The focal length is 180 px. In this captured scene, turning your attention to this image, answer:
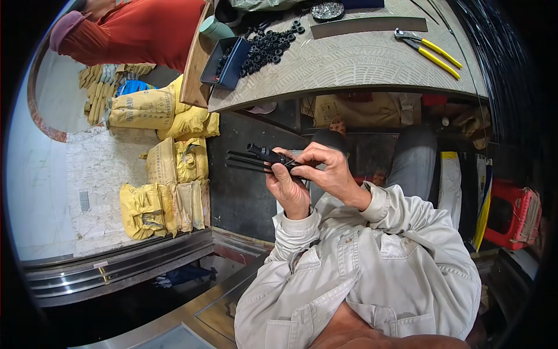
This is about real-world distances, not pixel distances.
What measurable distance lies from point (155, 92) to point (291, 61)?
1.421 m

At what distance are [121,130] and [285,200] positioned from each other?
1.645m

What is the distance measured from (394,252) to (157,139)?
1887 millimetres

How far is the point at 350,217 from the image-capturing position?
1.400 feet

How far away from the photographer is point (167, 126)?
130.4 cm

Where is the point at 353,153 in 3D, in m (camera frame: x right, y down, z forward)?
(0.431, -0.132, 1.002)

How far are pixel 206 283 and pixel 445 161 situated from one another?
2.625 metres

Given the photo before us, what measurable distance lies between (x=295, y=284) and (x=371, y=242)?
0.467 ft

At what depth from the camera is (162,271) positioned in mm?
1024

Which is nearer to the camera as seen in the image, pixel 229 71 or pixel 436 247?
pixel 436 247

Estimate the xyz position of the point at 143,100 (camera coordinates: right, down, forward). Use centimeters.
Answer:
(-111.8, -61.0, 103.6)

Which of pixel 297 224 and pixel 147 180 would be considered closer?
pixel 297 224

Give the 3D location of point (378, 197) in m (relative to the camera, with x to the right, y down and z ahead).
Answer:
(0.173, 0.039, 0.281)

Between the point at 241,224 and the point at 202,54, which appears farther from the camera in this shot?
the point at 241,224

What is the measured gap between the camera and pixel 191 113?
1.255 meters

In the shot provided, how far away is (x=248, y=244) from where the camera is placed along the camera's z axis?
4.531ft

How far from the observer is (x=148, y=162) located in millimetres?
1284

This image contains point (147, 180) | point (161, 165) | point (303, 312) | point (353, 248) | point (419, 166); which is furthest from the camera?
point (147, 180)

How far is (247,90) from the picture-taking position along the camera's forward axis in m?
0.404

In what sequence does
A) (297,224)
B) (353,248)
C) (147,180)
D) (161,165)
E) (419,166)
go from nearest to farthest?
(353,248) → (297,224) → (419,166) → (161,165) → (147,180)

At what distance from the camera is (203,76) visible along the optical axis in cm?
41.3

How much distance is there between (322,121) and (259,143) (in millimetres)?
517

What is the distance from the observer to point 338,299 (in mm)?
174
